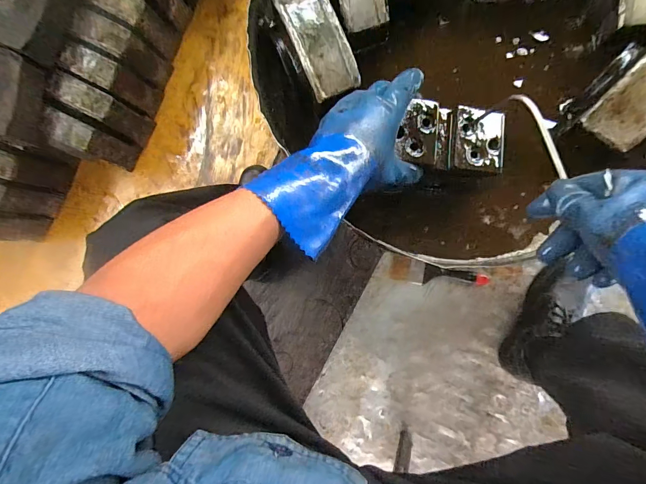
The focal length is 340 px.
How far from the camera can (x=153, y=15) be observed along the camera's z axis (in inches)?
31.41

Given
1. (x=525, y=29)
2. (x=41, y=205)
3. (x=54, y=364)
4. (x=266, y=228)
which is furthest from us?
(x=41, y=205)

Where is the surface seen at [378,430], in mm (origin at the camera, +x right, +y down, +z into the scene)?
(129, 438, 798)

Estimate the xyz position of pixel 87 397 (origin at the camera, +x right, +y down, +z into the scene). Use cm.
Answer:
(-13.1, 8.6, 19.1)

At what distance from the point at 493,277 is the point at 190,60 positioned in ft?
3.013

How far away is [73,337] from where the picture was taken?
202 millimetres

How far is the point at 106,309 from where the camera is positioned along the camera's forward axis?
0.221 metres

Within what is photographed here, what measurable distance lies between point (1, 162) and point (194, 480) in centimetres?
94.2

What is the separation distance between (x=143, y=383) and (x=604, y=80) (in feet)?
1.839

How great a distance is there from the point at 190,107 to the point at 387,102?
2.321ft

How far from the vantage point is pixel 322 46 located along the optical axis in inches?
16.47

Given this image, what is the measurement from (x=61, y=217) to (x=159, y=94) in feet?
1.389

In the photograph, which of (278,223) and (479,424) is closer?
(278,223)

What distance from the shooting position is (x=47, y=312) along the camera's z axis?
20.7 centimetres

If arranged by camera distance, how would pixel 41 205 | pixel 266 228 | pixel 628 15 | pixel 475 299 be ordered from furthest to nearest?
1. pixel 41 205
2. pixel 475 299
3. pixel 628 15
4. pixel 266 228

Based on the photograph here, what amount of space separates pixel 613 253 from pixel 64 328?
0.372 m

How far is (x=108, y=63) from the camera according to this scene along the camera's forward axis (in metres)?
0.746

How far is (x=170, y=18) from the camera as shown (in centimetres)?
84.3

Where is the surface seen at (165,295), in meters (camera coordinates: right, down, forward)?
(-0.115, 0.039, 0.252)

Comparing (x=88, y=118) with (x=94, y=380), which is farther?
(x=88, y=118)

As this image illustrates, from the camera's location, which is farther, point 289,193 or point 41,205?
point 41,205

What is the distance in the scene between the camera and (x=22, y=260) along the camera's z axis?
39.53 inches

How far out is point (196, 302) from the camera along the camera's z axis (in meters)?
0.267
